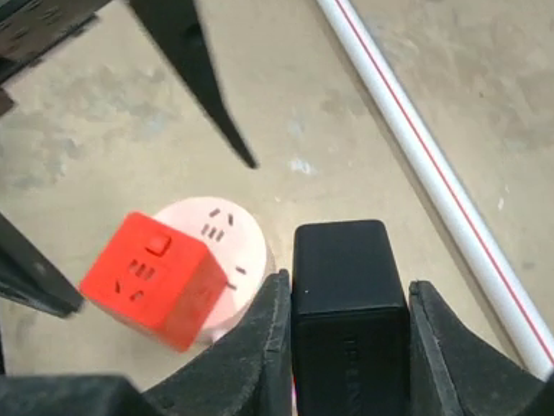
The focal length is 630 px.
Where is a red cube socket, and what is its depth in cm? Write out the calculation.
Location: (157, 279)
Edge pixels: (105, 248), (210, 309)
Span in pixels = √((210 − 105)² + (309 − 248)²) = 121 px
True span ≈ 7.7 cm
Depth = focal length × true span ÷ span in pixels = 630 × 7.7 ÷ 121 = 40.1 cm
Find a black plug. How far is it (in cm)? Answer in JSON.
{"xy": [347, 294], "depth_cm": 13.3}
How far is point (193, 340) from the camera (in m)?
0.415
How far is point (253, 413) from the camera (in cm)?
6.8
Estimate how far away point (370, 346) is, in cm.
13.1
